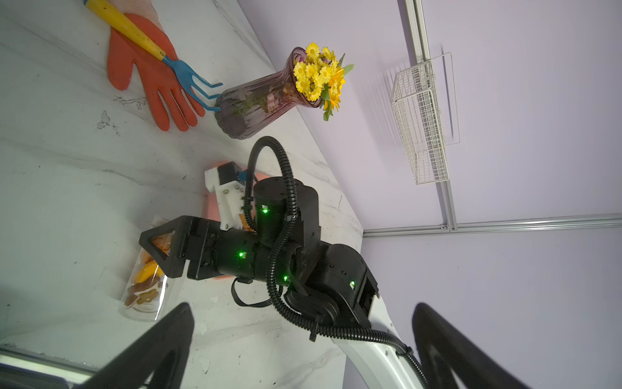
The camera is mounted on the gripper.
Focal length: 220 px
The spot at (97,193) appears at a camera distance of 11.6 inches.
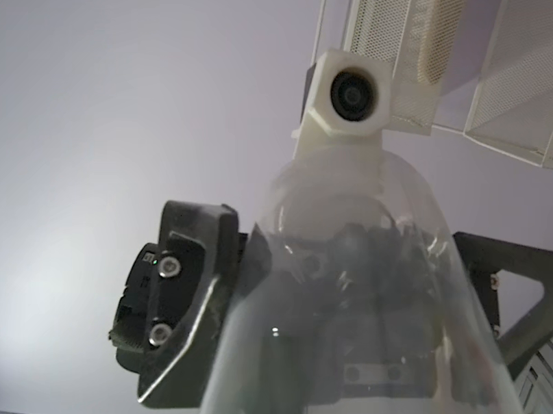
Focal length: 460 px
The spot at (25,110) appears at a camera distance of 25.3 inches.
